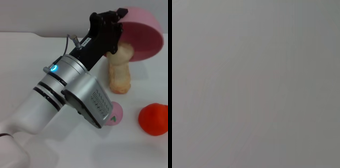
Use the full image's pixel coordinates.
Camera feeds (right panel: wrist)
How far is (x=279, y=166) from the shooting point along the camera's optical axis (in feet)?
1.741

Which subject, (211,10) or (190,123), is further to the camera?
(211,10)

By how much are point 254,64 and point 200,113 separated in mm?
125

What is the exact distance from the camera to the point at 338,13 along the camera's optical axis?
2.461 feet

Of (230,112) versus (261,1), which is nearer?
(230,112)

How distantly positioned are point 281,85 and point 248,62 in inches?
2.70

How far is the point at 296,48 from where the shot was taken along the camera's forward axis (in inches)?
26.93

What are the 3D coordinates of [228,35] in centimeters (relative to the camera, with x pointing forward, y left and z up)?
(69.9, 4.7, 8.1)

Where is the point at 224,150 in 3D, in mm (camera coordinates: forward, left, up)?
(547, 43, -89)

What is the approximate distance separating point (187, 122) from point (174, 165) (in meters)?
0.070

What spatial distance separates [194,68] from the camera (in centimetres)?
64.3

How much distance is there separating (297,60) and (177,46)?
0.643ft

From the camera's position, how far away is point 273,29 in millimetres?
714

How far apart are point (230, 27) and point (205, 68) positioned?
4.20 inches

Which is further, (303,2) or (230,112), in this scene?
(303,2)

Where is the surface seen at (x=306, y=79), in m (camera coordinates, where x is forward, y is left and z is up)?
(0.638, -0.078, 0.007)

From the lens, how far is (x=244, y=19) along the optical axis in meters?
0.728

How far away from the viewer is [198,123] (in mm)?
574

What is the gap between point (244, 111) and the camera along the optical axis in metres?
0.592

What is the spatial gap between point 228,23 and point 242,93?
16.1 centimetres

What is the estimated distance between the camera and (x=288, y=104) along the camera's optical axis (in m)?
0.603
